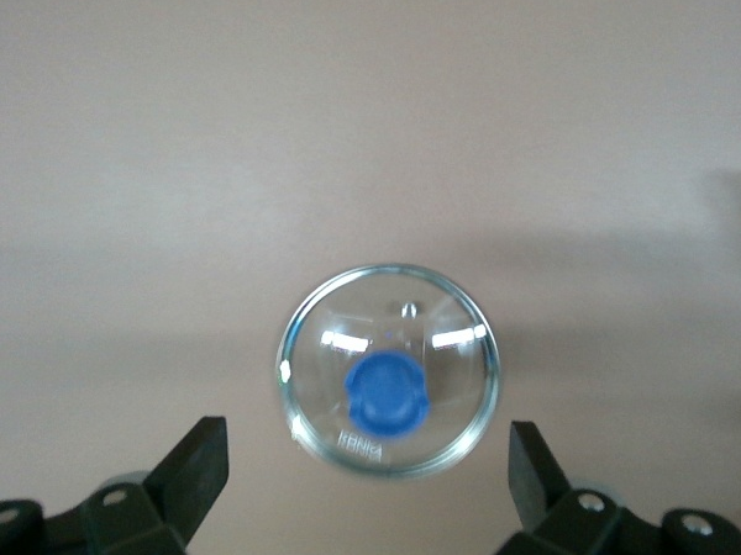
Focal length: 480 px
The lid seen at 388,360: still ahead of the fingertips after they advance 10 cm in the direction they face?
yes

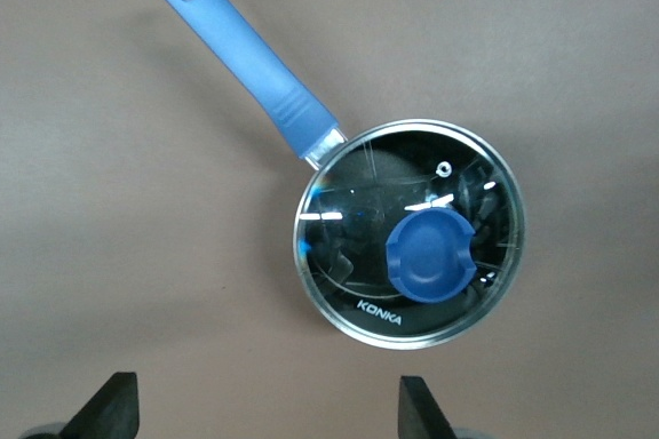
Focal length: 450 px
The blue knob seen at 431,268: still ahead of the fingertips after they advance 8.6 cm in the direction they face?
yes

